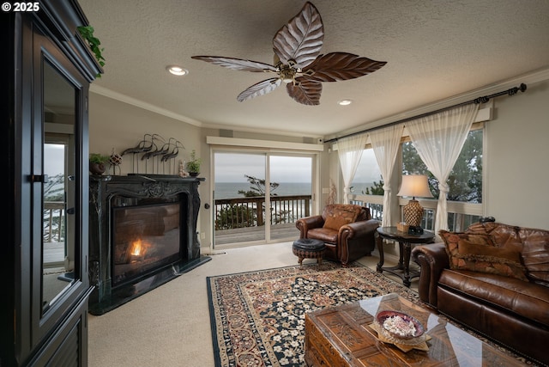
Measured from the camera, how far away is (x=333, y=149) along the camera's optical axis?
4.89 meters

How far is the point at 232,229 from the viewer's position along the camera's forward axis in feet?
16.4

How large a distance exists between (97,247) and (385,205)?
4000mm

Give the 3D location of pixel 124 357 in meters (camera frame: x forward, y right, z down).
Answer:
(1.65, -1.13, 1.31)

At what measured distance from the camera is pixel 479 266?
2.03m

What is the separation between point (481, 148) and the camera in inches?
106

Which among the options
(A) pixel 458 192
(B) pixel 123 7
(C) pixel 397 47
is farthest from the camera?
(A) pixel 458 192

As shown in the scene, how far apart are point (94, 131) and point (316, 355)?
3150 millimetres

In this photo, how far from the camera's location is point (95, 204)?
7.68 ft

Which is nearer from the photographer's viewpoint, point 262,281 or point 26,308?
point 26,308

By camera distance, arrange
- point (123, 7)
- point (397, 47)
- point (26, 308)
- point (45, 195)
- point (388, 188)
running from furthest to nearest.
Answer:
point (388, 188)
point (397, 47)
point (123, 7)
point (45, 195)
point (26, 308)

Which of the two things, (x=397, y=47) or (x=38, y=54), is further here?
(x=397, y=47)

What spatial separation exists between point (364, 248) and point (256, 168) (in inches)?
99.7

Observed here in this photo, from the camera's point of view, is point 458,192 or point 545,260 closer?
point 545,260

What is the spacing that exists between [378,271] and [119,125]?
4.03 meters

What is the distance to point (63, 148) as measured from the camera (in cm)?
91

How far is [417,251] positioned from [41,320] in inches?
111

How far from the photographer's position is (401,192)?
297 centimetres

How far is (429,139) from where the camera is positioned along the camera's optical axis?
303cm

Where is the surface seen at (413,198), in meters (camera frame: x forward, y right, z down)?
(3.20, 2.03, 0.23)

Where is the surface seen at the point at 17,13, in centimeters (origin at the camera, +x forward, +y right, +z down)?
(59, -70, -46)

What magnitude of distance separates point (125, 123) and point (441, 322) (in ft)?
12.3

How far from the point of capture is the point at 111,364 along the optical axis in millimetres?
1583
